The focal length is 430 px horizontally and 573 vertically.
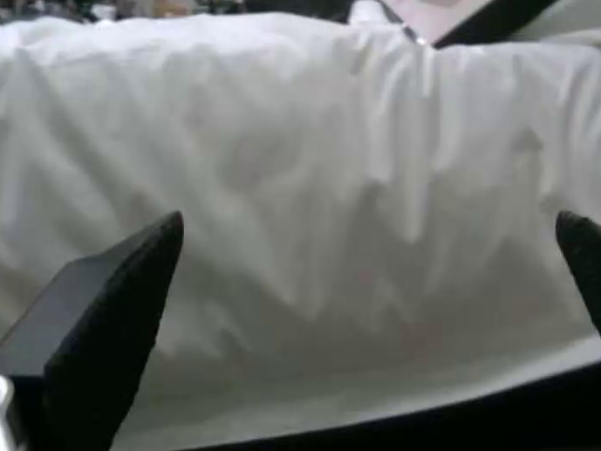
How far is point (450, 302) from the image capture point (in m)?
0.345

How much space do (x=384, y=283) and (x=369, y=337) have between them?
40mm

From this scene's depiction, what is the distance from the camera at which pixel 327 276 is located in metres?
0.346

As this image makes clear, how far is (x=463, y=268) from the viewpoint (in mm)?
338

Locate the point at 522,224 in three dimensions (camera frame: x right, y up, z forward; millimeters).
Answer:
(182, 0, 333)

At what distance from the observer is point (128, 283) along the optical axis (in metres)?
0.095

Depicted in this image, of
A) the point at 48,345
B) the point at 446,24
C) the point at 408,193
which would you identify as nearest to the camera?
the point at 48,345

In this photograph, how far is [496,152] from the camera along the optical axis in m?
0.335

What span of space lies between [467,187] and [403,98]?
7.5cm

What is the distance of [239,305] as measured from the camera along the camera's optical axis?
0.361 meters

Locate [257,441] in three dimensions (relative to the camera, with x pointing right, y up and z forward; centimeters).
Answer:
(-4.0, -15.5, 40.8)

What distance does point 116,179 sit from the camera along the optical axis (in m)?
0.353

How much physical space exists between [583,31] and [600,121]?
0.079 m

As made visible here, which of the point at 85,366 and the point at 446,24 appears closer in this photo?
the point at 85,366

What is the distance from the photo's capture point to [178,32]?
0.363 metres

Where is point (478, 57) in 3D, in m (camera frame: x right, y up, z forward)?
(0.156, 0.111, 0.358)

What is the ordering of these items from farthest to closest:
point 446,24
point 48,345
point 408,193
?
1. point 446,24
2. point 408,193
3. point 48,345

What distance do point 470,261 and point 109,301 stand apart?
1.003 ft

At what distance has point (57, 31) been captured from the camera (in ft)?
1.241

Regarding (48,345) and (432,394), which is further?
(432,394)

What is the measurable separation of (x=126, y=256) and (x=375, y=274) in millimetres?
265

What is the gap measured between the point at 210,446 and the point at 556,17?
44.8 cm

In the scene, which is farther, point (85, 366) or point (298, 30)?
point (298, 30)
